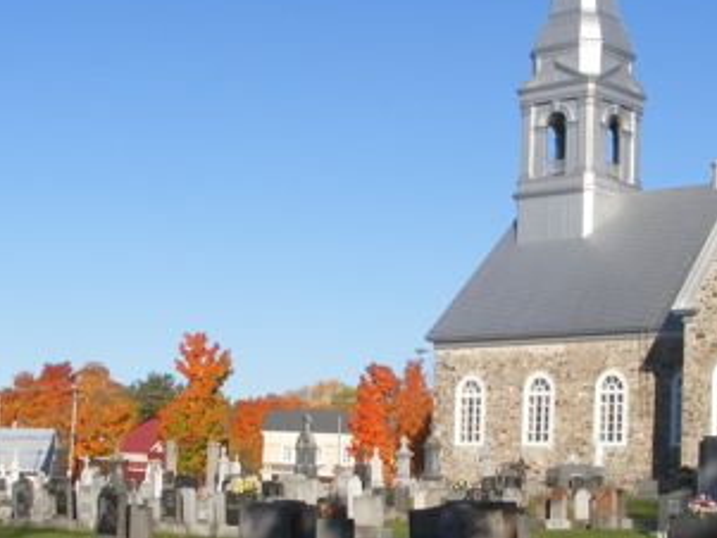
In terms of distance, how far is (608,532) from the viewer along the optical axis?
93.6ft

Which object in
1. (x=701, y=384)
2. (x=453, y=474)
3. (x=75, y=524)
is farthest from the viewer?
(x=453, y=474)

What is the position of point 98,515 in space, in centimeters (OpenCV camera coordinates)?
(-462, 438, 2836)

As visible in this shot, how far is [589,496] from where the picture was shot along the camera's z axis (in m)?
30.2

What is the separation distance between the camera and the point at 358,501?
2647cm

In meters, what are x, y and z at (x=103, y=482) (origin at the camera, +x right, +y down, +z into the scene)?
(-5.42, 4.53, 33.91)

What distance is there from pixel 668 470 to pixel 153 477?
62.6ft

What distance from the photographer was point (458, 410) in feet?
181

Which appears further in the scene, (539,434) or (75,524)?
(539,434)

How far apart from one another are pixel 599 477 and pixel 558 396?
969 cm

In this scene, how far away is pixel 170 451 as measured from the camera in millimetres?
36948

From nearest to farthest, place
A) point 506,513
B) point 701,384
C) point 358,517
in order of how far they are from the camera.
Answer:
point 506,513, point 358,517, point 701,384

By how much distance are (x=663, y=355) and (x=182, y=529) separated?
2441 cm

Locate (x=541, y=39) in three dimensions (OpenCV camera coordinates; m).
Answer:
(6.65, -8.33, 59.03)

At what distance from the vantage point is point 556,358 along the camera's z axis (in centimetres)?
5217

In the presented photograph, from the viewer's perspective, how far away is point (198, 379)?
76390 mm

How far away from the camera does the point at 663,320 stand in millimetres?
49509

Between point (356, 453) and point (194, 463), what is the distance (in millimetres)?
7710

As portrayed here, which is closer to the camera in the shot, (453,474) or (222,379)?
(453,474)

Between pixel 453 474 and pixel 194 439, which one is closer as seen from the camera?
pixel 453 474

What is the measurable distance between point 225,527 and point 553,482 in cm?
1580

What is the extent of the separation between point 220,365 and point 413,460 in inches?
404

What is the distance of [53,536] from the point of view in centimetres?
2811
